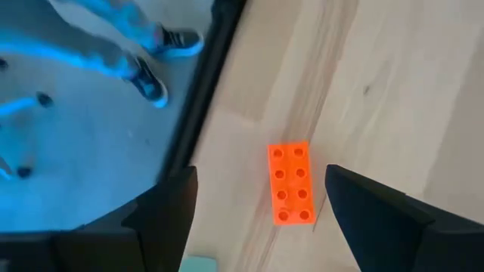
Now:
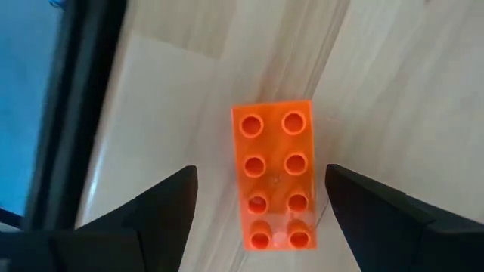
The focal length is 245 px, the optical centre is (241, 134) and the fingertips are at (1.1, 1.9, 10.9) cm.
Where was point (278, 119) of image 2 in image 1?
[291, 150]
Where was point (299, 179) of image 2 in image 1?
[303, 181]
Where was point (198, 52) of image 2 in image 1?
[250, 118]
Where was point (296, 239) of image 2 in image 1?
[302, 215]
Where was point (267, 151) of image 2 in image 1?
[286, 166]
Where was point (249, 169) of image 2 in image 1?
[277, 176]
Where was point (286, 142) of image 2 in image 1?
[295, 162]
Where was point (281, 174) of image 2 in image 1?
[293, 178]
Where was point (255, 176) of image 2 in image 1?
[280, 179]
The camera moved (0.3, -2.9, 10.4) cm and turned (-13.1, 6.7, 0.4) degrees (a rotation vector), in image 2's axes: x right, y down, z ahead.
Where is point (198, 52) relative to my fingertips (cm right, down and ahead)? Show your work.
Same point in image 1: (250, 118)
Lens distortion: small
With the camera's turn undone = (250, 118) rotated by (13.1, -6.7, -0.4) degrees = (221, 60)
Parallax in x = 221 − 198 = 23 px
Pixels from centre = 221 − 241 = -20 px
Depth = (focal length × move right − pixels from centre × move ahead) ÷ parallax = (245 × 0.3 − (-20) × 10.4) ÷ 23 = (73.5 − (-208)) ÷ 23 = 281.5 ÷ 23 = 12.2 cm
Right of the camera = (x − centre x) × depth ÷ focal length = (198 − 241) × 12.2 ÷ 245 = -2.1 cm
Down from the camera = (y − centre y) × depth ÷ focal length = (52 − 134) × 12.2 ÷ 245 = -4.1 cm
Offset = (right, down, depth) − fingertips = (-2.1, -4.1, 12.2) − (1.1, 1.9, 10.9) = (-3.2, -6.0, 1.3) cm
If I closed now, would that point be between the fingertips? no
